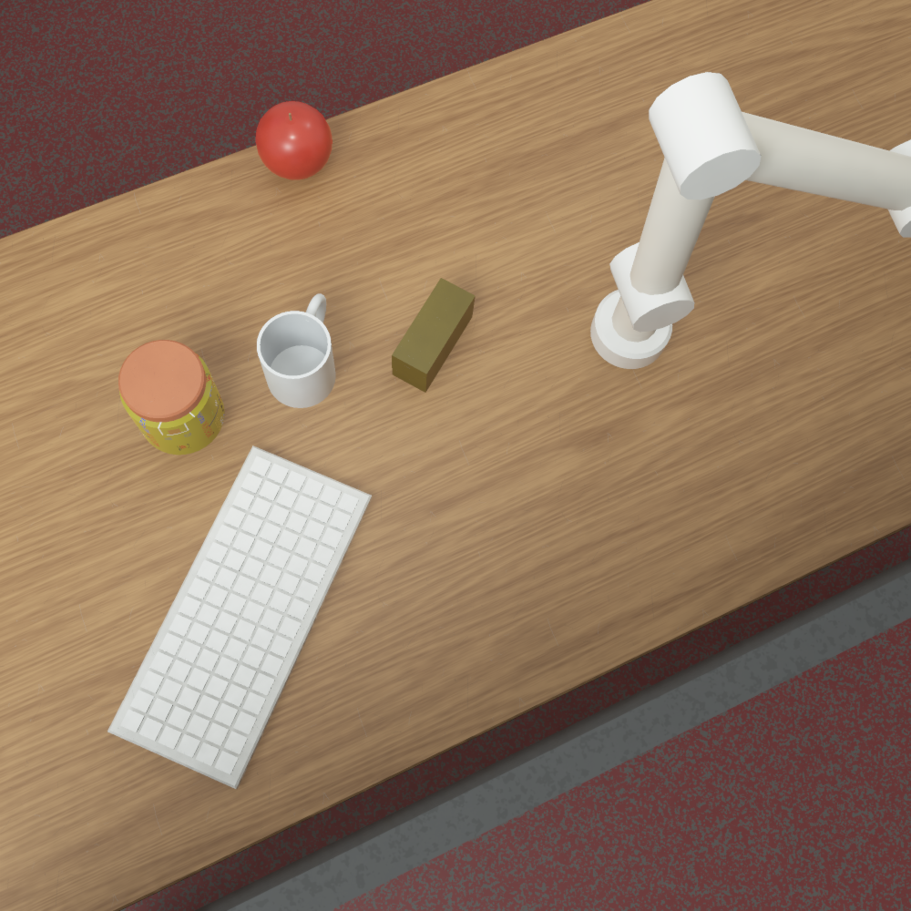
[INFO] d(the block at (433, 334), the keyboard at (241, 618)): 0.334 m.
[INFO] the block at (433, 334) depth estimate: 1.072 m.
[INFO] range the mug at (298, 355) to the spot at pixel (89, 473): 0.239 m.
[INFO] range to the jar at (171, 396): 0.981 m.
